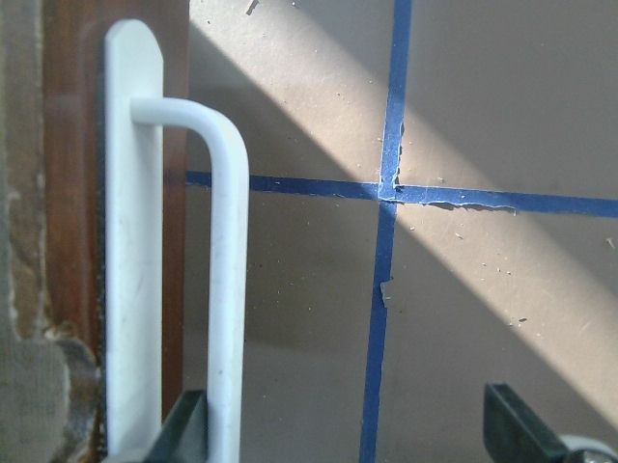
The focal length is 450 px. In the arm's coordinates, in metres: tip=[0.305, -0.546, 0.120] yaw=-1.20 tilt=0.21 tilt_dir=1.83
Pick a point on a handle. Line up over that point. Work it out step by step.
Handle: at (136, 106)
Going straight down, the gripper lands at: (370, 312)
Gap right in the picture ≈ -0.054 m
Gap up in the picture ≈ 0.098 m
Picture right, in the arm's axes = (cos(yaw), sin(yaw)) = (cos(-1.20), sin(-1.20)) = (0.362, -0.932)
Picture up, in the arm's axes = (-sin(yaw), cos(yaw)) = (0.932, 0.362)
Move = gap right × picture right + gap up × picture up = -0.054 × (0.362, -0.932) + 0.098 × (0.932, 0.362) = (0.072, 0.086) m
Target = tip + move = (0.305, -0.546) + (0.072, 0.086) = (0.377, -0.460) m
Length of the move = √(0.072² + 0.086²) = 0.112 m
Lined up before the move (within 0.02 m)? 0.112 ≥ 0.02, so no
